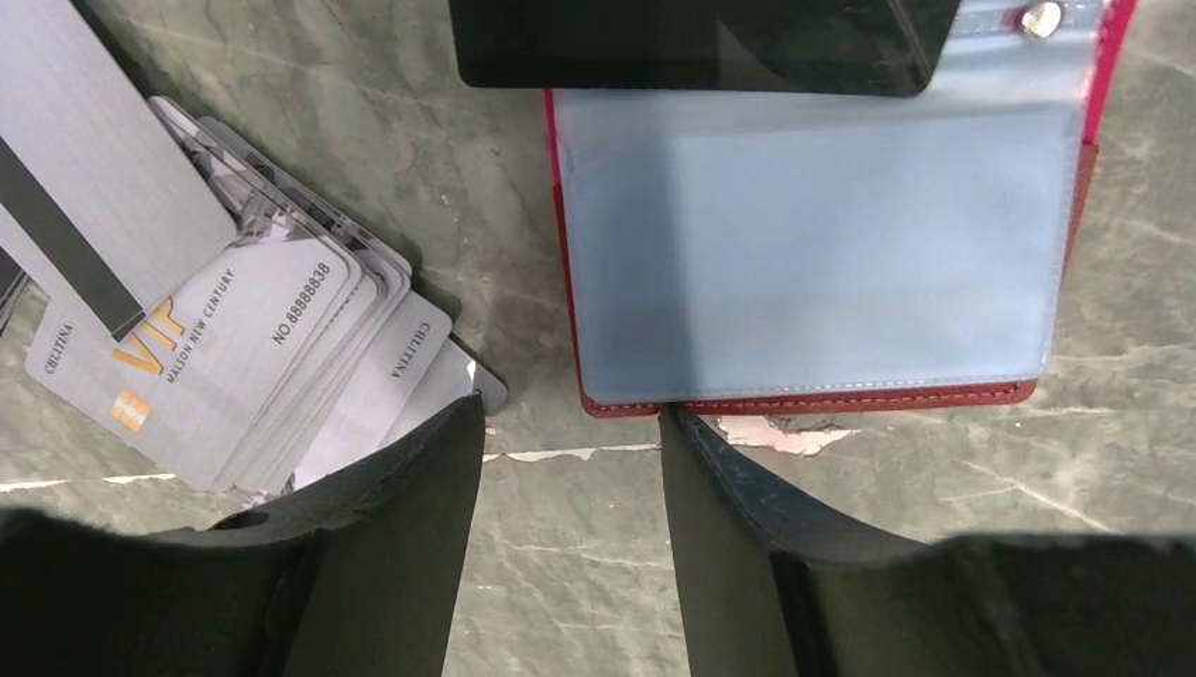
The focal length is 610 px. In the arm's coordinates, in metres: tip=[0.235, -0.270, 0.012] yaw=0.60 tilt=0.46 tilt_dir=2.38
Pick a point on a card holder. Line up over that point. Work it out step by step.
Card holder: pixel (1003, 116)
Spot straight below the gripper: (574, 404)
Error right in the picture ~ 0.080 m
Error up in the picture ~ 0.071 m
Picture right, in the arm's axes = (cos(yaw), sin(yaw)) = (cos(0.60), sin(0.60)) = (0.825, 0.565)
Picture up, in the arm's axes = (-sin(yaw), cos(yaw)) = (-0.565, 0.825)
Move = error right * picture right + error up * picture up = 0.080 * (0.825, 0.565) + 0.071 * (-0.565, 0.825) = (0.026, 0.104) m
New position = tip + move = (0.235, -0.270) + (0.026, 0.104) = (0.261, -0.166) m
Length of the move = sqrt(0.026**2 + 0.104**2) = 0.107 m
Lined up to begin with (within 0.02 m)? 0.107 >= 0.02, so no
